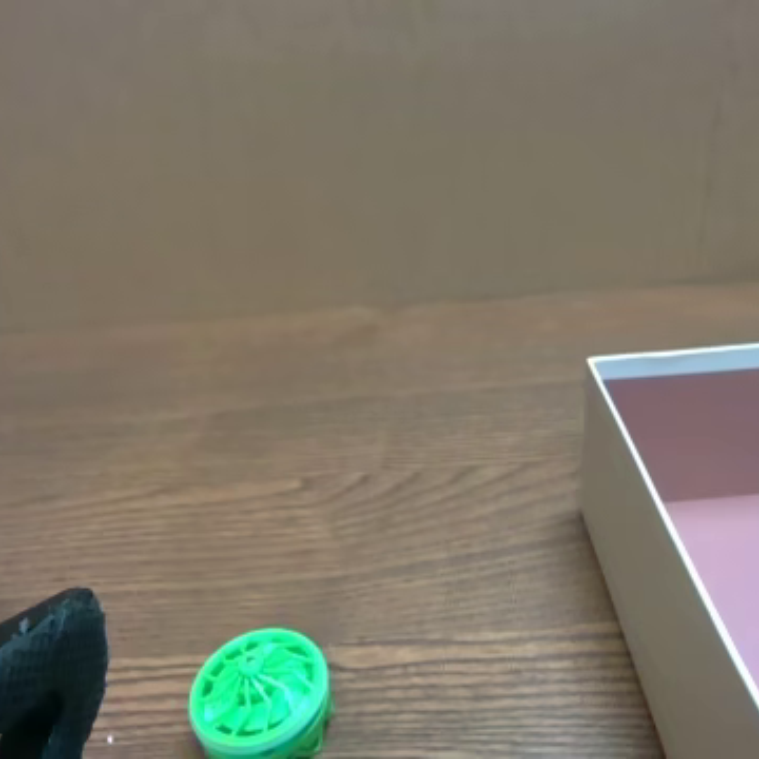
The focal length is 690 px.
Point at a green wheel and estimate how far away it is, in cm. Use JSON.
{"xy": [260, 703], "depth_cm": 24.8}
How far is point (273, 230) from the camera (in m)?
0.575
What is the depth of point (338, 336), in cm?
56.2
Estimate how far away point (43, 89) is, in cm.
51.3
